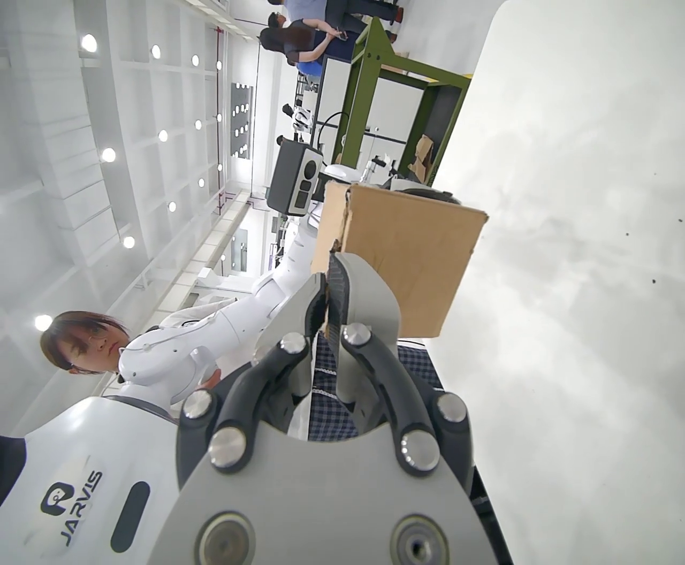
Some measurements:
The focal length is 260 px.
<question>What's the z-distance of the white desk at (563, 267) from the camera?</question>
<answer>I'd estimate 26.1 centimetres.</answer>
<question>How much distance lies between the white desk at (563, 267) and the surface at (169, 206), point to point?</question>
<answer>It's about 596.1 centimetres.</answer>
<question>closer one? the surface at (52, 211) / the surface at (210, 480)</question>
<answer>The surface at (210, 480) is nearer the lens.</answer>
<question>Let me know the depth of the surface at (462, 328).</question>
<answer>It's 41.2 centimetres away.</answer>
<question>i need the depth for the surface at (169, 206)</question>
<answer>I'd say 492.7 centimetres.</answer>
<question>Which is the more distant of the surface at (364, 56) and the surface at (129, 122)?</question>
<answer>the surface at (129, 122)</answer>
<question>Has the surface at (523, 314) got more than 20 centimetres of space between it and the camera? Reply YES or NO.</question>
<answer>YES</answer>
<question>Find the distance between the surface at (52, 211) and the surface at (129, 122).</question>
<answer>Approximately 168.4 centimetres.</answer>
